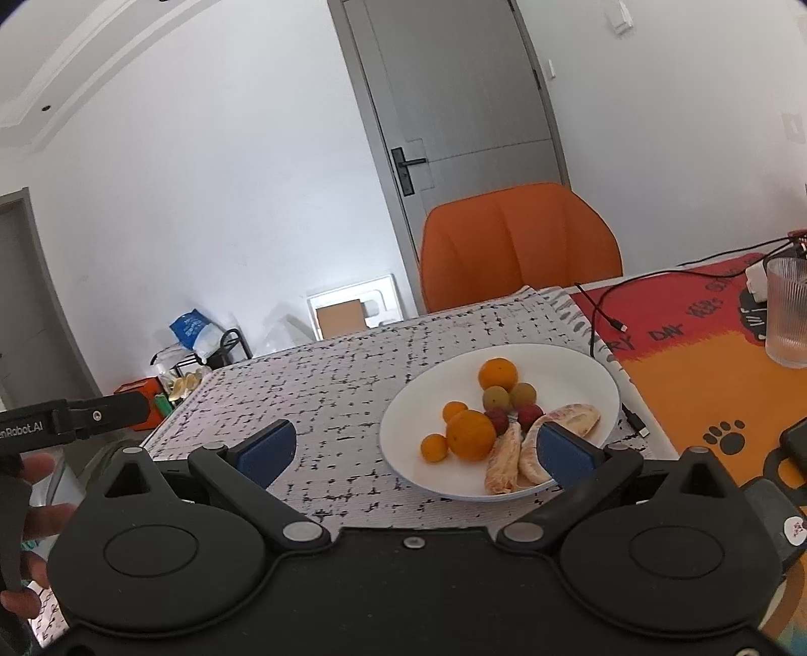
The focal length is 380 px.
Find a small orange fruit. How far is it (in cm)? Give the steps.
Pixel: (500, 372)
Opposite edges: (478, 372), (517, 376)
Size in pixels = sqrt((517 - 478)^2 + (376 - 372)^2) = 39 px
Actual size ≈ 3.9 cm
Distance = focal length * actual size / size in pixels = 380 * 3.9 / 39 = 38.0 cm
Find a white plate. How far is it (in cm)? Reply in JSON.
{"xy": [564, 377], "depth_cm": 33.8}
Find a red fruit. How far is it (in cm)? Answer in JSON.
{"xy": [530, 413], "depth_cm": 30.3}
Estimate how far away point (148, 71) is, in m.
1.371
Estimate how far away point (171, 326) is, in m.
1.746
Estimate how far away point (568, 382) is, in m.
0.331
